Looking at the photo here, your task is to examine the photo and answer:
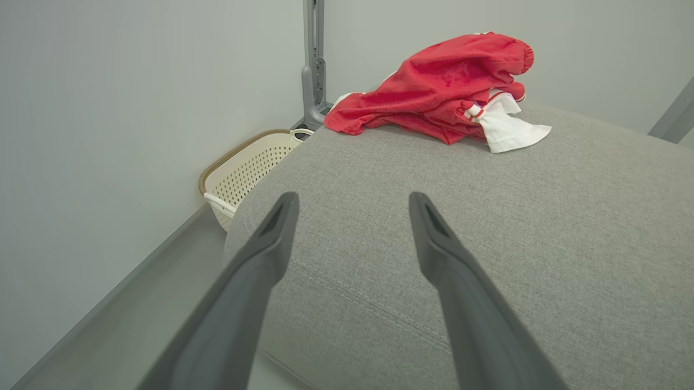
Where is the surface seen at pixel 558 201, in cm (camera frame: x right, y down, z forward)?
(22.1, 0.7, 28.5)

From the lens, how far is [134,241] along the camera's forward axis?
0.483 meters

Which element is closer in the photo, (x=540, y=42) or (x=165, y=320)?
(x=165, y=320)

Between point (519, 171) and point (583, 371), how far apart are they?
201mm

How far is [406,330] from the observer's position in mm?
225

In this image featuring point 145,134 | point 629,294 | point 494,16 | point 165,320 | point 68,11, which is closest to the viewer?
point 629,294

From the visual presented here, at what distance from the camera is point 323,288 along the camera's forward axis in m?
0.248

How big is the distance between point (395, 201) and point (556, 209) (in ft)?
0.537

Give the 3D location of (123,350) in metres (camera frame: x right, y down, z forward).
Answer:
(-0.398, 0.278, 0.476)

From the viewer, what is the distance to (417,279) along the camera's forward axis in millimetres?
237

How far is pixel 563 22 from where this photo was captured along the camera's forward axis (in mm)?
617

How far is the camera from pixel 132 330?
497 mm

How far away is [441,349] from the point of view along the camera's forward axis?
216 mm

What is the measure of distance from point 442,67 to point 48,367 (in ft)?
2.418

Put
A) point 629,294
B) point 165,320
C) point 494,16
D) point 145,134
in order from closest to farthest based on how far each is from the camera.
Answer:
point 629,294
point 145,134
point 165,320
point 494,16

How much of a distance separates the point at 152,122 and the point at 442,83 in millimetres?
457

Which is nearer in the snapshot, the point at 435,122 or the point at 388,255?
the point at 388,255

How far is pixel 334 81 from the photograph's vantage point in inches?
39.07

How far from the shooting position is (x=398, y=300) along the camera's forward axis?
0.763ft

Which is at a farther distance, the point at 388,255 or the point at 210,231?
the point at 210,231

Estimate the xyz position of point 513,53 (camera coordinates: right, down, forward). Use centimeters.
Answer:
(20.4, -17.4, 32.8)

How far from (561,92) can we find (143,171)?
3.185 ft

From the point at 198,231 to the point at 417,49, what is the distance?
2.542 feet
